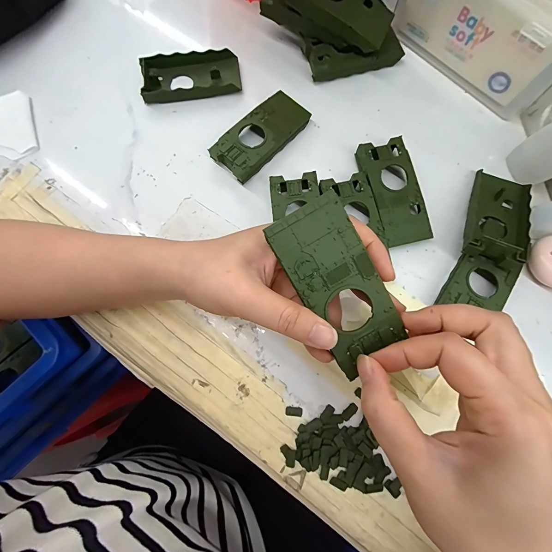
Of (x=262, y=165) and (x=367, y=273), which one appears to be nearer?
(x=367, y=273)

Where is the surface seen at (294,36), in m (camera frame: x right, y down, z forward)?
(0.021, -0.273, 0.328)

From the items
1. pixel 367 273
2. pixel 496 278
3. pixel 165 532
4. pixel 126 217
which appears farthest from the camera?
pixel 126 217

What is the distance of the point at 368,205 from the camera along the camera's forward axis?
0.267 metres

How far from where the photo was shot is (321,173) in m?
0.297

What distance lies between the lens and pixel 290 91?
0.314 meters

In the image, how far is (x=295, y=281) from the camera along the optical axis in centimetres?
16.2

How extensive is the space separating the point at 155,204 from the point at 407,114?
0.283m

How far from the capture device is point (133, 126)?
0.308 meters

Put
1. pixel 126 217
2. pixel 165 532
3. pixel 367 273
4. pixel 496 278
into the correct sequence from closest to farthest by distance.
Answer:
1. pixel 367 273
2. pixel 165 532
3. pixel 496 278
4. pixel 126 217

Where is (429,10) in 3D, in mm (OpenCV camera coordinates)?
(155, -269, 292)

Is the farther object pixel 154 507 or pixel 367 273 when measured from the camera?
pixel 154 507

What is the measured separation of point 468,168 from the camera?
0.299 m

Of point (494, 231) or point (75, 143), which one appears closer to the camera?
point (494, 231)

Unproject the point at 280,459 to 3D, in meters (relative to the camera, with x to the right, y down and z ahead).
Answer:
(0.004, 0.153, 0.240)

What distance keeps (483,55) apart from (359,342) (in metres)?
0.323

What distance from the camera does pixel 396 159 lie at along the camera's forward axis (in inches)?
10.95

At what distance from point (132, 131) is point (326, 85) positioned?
0.217m

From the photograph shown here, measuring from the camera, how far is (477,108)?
31.4cm

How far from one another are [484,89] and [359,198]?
0.195 metres

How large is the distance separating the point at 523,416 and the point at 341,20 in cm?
35.0

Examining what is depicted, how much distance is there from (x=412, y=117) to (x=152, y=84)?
0.922 feet

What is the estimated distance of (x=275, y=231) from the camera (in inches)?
6.24
